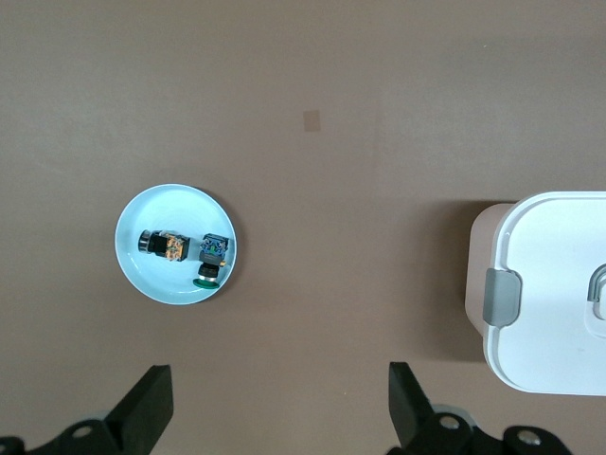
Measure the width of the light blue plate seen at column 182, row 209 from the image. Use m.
0.18
